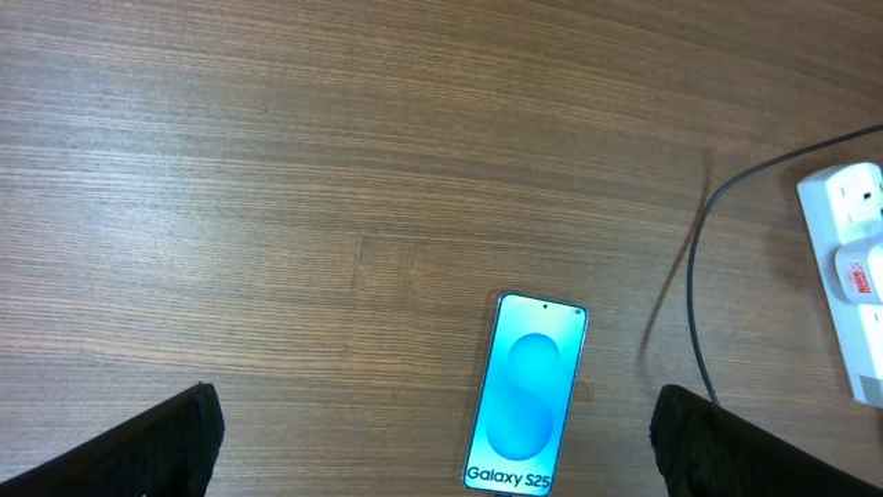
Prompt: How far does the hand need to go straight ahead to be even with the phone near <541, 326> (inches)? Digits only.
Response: 7.8

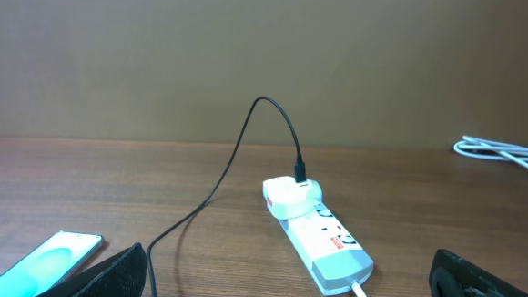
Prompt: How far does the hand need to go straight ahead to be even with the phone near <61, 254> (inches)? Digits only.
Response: 7.3

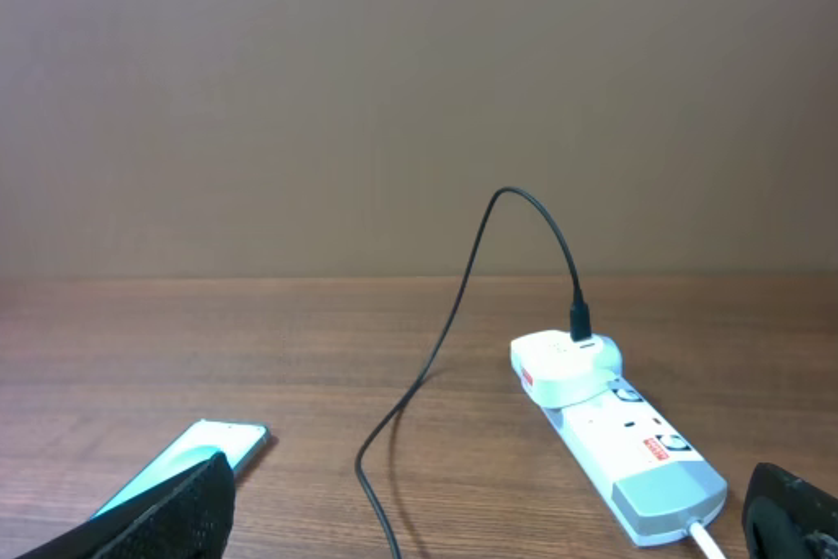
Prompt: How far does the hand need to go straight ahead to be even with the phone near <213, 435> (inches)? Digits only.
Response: 9.5

